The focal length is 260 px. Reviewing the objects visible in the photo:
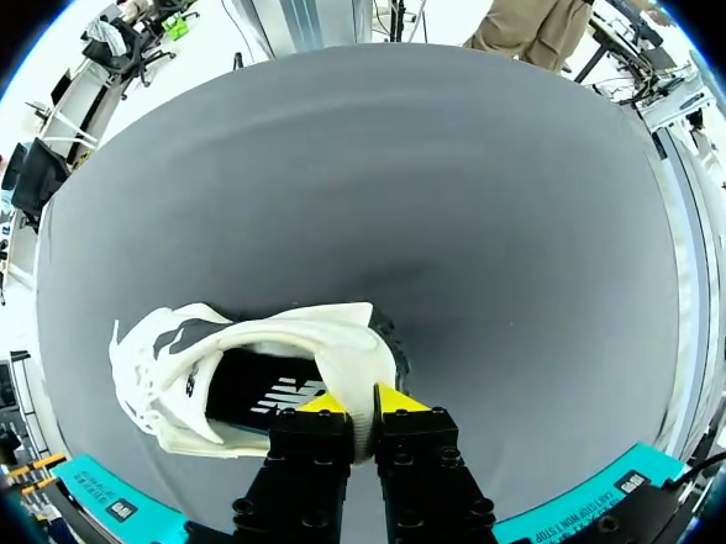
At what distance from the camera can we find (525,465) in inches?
7.37

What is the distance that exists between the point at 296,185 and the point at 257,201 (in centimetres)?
4.2

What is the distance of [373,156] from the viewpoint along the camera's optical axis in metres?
0.236

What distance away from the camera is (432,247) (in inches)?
8.74

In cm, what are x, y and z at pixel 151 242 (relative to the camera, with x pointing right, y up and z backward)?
(-25.5, 4.0, -23.7)

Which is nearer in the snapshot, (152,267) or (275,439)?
(275,439)

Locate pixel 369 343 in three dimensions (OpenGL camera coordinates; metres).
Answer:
(0.003, -0.035, -0.125)

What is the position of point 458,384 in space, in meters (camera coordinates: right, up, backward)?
(0.085, -0.099, -0.206)

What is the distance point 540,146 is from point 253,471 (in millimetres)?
494

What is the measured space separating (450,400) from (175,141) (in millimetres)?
448

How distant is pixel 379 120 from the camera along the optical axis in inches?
9.50

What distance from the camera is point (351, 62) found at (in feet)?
0.842

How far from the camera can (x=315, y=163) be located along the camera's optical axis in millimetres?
237

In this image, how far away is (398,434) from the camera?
0.073m

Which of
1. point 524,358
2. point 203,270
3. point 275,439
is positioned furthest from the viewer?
point 203,270

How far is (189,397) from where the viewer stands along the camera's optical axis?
0.113 metres

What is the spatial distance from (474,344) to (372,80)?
0.309 m

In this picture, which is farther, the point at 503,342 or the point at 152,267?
the point at 152,267

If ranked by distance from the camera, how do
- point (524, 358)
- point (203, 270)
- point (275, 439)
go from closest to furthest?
point (275, 439) < point (524, 358) < point (203, 270)

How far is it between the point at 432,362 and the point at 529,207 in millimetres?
183

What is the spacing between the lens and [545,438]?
0.191 m
